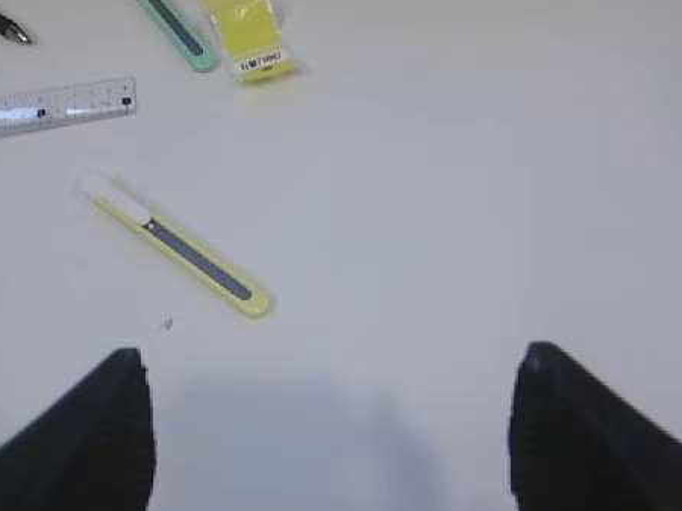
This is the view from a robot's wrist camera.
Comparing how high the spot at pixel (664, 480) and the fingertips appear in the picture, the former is lower.
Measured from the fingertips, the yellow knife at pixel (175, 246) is 27.9 centimeters away.
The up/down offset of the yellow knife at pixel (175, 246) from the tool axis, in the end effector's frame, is 10.4 centimeters down.
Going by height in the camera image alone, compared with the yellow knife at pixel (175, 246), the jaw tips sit lower.
